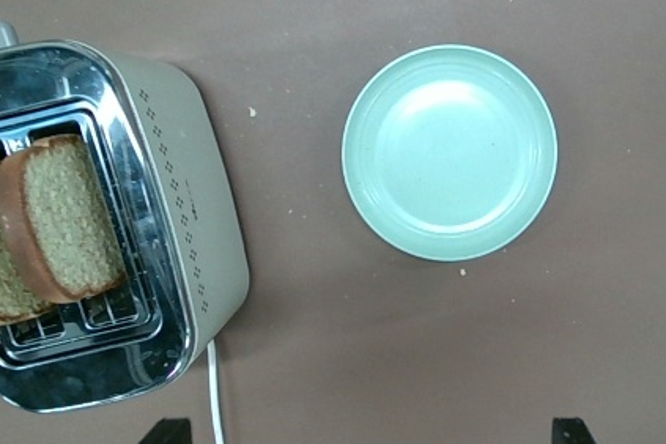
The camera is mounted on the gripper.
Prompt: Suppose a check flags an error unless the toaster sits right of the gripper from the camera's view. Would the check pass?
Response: No

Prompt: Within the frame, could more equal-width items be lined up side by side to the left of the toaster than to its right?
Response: No

